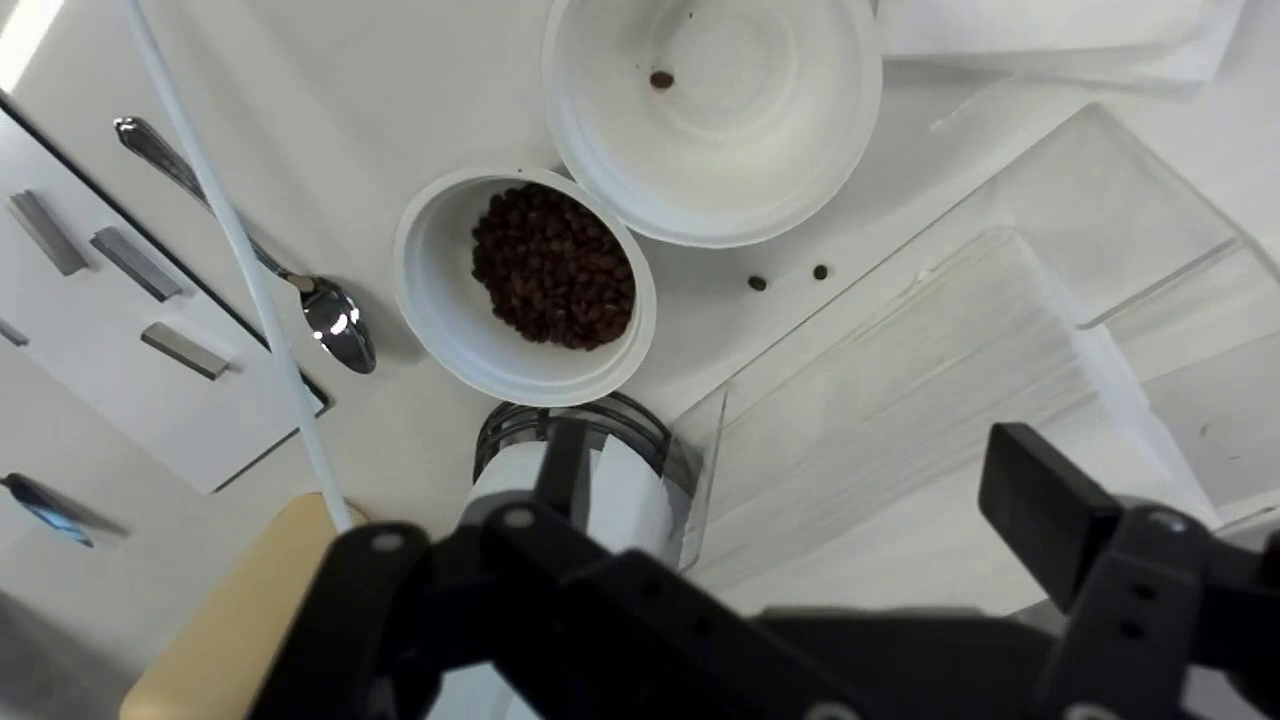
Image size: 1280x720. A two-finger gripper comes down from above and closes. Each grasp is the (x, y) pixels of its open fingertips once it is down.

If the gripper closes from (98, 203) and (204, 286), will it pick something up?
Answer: No

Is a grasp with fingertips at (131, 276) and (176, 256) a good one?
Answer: Yes

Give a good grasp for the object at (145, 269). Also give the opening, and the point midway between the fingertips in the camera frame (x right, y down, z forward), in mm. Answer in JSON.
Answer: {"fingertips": [[91, 212], [194, 302]], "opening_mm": 85, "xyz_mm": [-356, -76, 523]}

